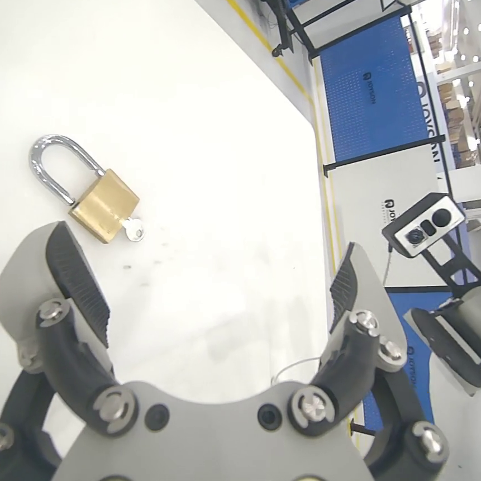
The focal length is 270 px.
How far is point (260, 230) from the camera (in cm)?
39.6
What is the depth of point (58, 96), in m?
0.182
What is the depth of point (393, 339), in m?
0.075
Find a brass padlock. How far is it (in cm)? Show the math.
Pixel: (104, 208)
Opposite edges: (38, 139), (139, 240)
Size in the image = sqrt((139 - 38)^2 + (240 - 139)^2) = 143 px
Actual size: about 10.0 cm
Depth = focal length * actual size / size in the image = 270 * 10.0 / 143 = 18.9 cm
